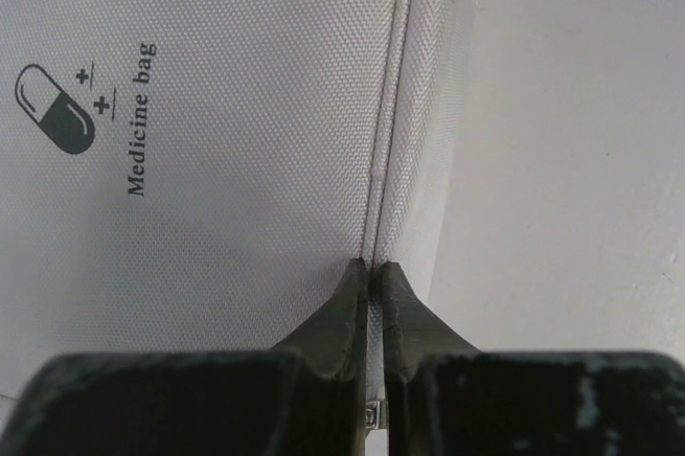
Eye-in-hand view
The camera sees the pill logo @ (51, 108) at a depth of 0.170 m.
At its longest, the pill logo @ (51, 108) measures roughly 0.039 m.
